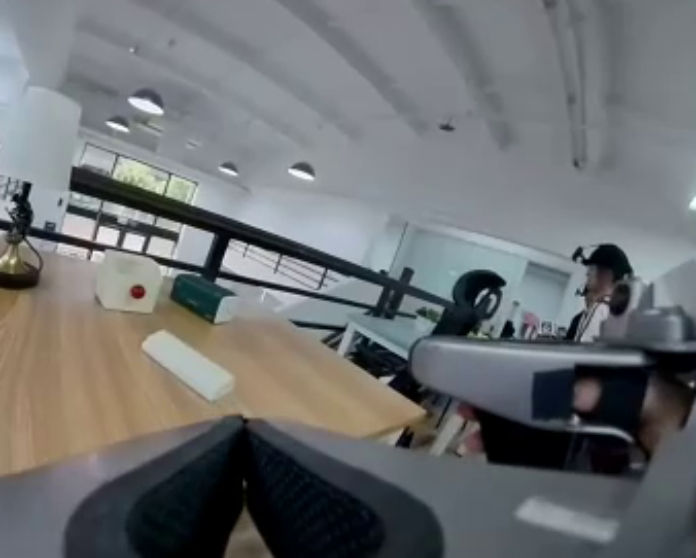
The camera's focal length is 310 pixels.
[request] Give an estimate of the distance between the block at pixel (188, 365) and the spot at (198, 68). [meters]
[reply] Straight line: 5.588 meters.
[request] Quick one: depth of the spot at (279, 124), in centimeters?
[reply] I'd estimate 576.9 centimeters.
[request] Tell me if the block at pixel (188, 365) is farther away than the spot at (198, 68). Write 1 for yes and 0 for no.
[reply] 0
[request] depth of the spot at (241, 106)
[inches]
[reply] 198.5 inches or so.
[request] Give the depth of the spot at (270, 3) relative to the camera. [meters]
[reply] Around 2.915 meters.
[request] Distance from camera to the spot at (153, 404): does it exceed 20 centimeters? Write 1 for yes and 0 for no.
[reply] 1
